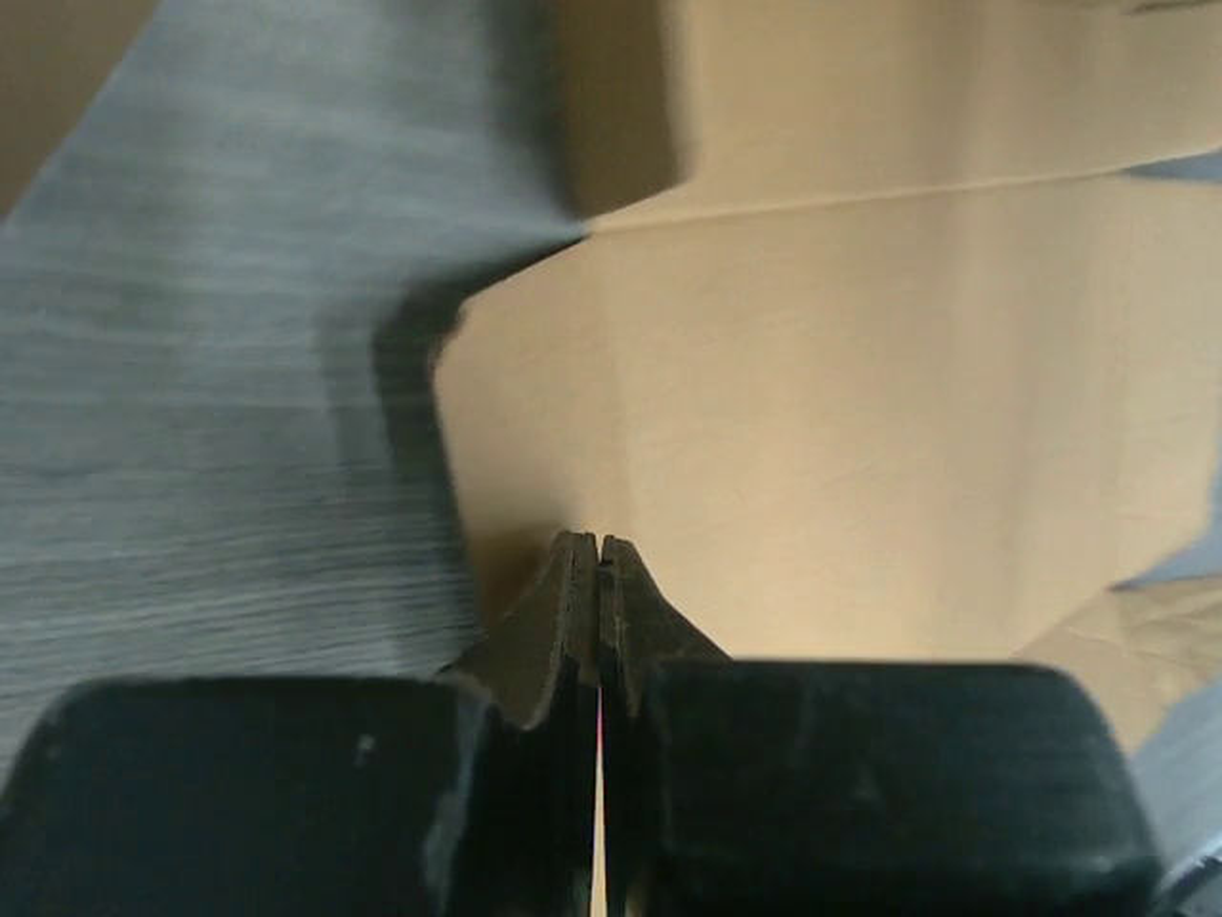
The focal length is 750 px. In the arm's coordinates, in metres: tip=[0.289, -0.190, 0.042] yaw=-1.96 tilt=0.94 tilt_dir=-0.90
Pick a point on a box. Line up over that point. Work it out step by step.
Box: pixel (871, 354)
Going straight down, the gripper lands at: (530, 533)
Offset right in the image: about 0.116 m
Offset up in the image: about 0.044 m
Image right, in the arm's axes = (cos(yaw), sin(yaw)) = (cos(-1.96), sin(-1.96)) = (-0.379, -0.925)
Image up, in the arm's axes = (-sin(yaw), cos(yaw)) = (0.925, -0.379)
Move = offset right * image right + offset up * image up = 0.116 * (-0.379, -0.925) + 0.044 * (0.925, -0.379) = (-0.003, -0.124) m
New position = tip + move = (0.289, -0.190) + (-0.003, -0.124) = (0.286, -0.314) m
Length of the move = sqrt((-0.003)^2 + (-0.124)^2) = 0.124 m
Lined up to begin with (within 0.02 m)? 0.124 >= 0.02, so no
